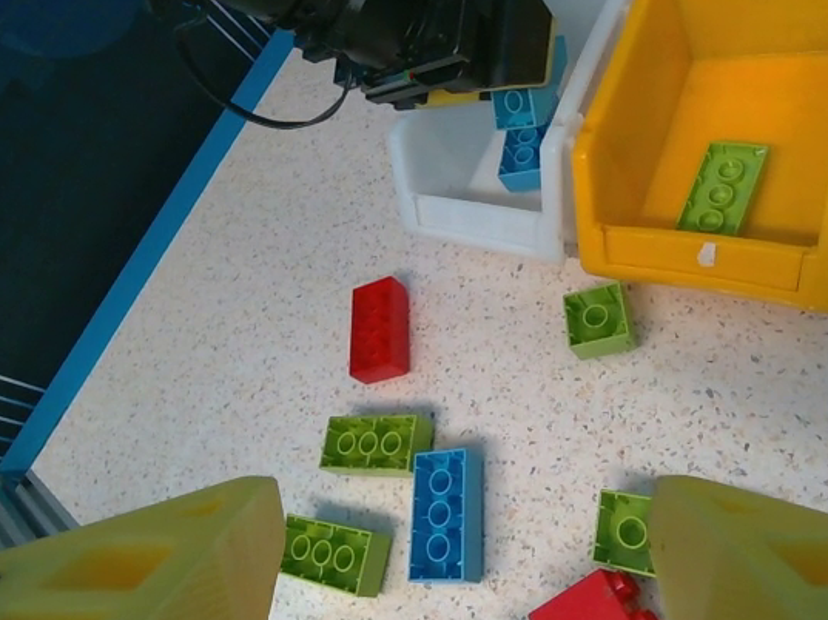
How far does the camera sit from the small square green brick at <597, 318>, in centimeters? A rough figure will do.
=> Around 32 centimeters.
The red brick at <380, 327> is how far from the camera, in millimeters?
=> Around 384 millimeters.
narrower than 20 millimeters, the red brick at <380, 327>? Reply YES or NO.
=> NO.
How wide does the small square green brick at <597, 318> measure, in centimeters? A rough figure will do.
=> Around 3 centimeters.
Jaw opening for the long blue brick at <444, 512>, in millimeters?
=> Around 36 millimeters.
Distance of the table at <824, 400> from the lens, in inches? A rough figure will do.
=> Around 10 inches.
